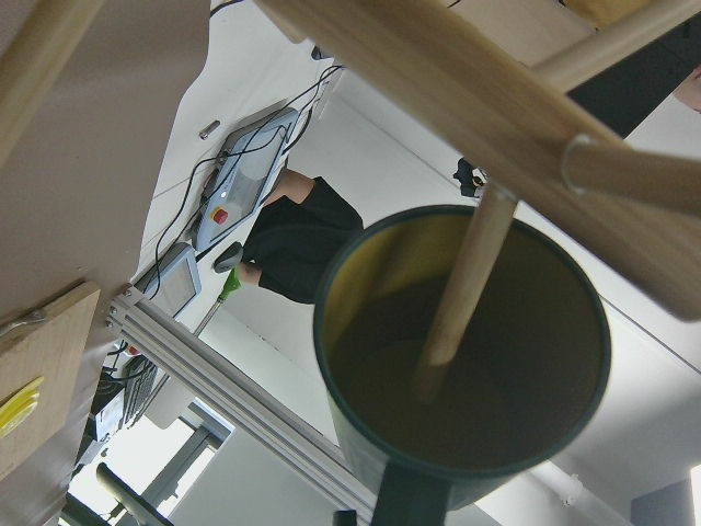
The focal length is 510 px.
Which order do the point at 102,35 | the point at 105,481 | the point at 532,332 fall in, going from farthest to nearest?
the point at 105,481 > the point at 102,35 > the point at 532,332

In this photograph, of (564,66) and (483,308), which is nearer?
(564,66)

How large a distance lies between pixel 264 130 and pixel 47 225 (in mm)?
570

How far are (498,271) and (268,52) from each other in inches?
29.03

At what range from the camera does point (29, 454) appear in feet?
2.228

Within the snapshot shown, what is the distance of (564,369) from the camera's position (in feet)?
0.474

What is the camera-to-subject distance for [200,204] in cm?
94.0

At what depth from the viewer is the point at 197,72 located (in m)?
0.441

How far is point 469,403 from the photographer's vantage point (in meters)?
0.181

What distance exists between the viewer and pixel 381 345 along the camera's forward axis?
19.1cm

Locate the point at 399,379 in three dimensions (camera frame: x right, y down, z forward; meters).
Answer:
(0.018, 0.042, 0.187)

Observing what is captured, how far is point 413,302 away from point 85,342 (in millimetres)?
530

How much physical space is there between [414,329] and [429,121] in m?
0.090

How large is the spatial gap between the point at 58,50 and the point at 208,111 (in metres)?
0.685

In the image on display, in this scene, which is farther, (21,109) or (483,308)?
(483,308)

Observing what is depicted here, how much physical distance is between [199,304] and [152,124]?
3.573 feet

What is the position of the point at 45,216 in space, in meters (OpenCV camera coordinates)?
(-0.236, -0.038, 0.393)

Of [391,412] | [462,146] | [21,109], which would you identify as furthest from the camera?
[391,412]

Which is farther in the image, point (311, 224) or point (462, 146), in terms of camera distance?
point (311, 224)

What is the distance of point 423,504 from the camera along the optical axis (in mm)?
105

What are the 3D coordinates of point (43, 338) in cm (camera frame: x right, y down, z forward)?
(-29.4, 6.9, 48.6)

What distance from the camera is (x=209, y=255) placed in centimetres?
123.6

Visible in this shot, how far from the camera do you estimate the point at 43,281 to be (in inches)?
17.83
